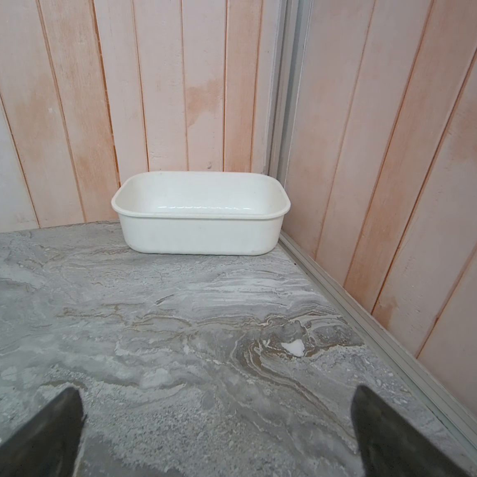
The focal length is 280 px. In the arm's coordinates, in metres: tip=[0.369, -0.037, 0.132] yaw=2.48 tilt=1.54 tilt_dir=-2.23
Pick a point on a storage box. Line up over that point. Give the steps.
Storage box: at (202, 234)
Where the gripper would land: below the image
Error right in the image: about -0.025 m
Error up in the image: about 0.276 m
Image right, in the arm's axes = (cos(yaw), sin(yaw)) = (cos(2.48), sin(2.48)) = (-0.789, 0.614)
Image up, in the arm's axes = (-sin(yaw), cos(yaw)) = (-0.614, -0.789)
Move = error right * image right + error up * image up = -0.025 * (-0.789, 0.614) + 0.276 * (-0.614, -0.789) = (-0.150, -0.233) m
Target = tip + move = (0.369, -0.037) + (-0.150, -0.233) = (0.219, -0.270) m
Distance to move = sqrt((-0.150)^2 + (-0.233)^2) = 0.277 m
Lined up before the move (within 0.02 m)? 0.277 >= 0.02, so no
